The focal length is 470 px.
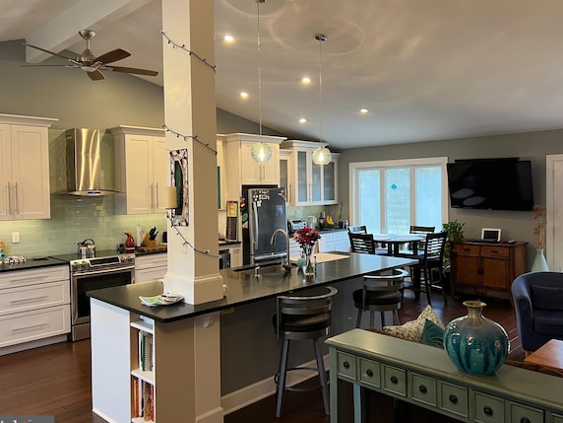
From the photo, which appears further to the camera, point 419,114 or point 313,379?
point 419,114

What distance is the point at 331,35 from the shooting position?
450cm

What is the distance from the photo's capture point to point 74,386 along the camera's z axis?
399cm

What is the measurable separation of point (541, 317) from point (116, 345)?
12.0 feet

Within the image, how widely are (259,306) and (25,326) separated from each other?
9.16 feet

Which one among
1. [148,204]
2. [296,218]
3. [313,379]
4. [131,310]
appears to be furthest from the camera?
[296,218]

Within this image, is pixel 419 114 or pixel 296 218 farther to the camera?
pixel 296 218

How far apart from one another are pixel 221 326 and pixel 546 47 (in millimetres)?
3704

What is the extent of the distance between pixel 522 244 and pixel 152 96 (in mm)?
5481

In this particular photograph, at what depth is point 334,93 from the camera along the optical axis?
6040 mm

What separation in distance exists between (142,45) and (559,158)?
18.0 feet

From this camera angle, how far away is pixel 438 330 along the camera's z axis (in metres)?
2.51

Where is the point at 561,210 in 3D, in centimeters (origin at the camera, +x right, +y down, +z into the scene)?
(372, -1, 616)

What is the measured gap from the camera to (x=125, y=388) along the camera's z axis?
125 inches

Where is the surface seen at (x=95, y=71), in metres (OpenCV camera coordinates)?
(-1.68, -1.27, 4.28)

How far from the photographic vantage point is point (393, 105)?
613 centimetres

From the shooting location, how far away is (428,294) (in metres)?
6.36

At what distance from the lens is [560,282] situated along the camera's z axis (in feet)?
15.0

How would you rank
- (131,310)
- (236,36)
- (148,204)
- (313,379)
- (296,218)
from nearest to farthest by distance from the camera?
(131,310) < (313,379) < (236,36) < (148,204) < (296,218)

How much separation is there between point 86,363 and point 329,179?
5365 mm

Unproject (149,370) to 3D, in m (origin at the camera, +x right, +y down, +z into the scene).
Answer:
(-0.86, 1.02, 3.08)

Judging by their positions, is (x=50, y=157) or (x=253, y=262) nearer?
(x=50, y=157)

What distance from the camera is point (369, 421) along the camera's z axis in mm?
2214
